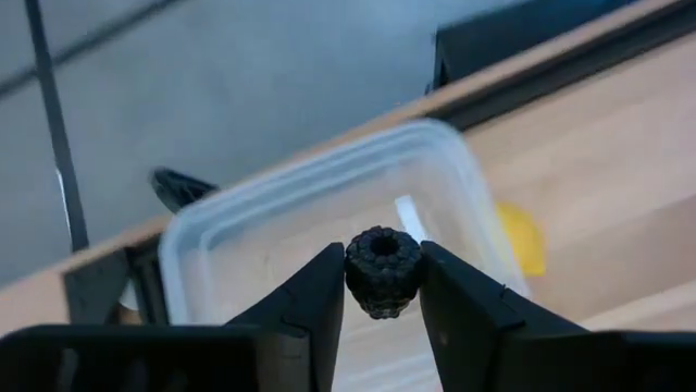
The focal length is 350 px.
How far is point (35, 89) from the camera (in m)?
1.456
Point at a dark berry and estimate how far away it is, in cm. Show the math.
Pixel: (383, 271)
Edges: (379, 318), (386, 227)
Size in pixels = √((386 − 379)² + (318 − 227)²) = 91 px
Physical size ≈ 2.6 cm
Distance from the camera = focal length × physical size ÷ size in pixels = 350 × 2.6 ÷ 91 = 10.0 cm
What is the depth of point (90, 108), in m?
1.376
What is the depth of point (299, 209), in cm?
26.7
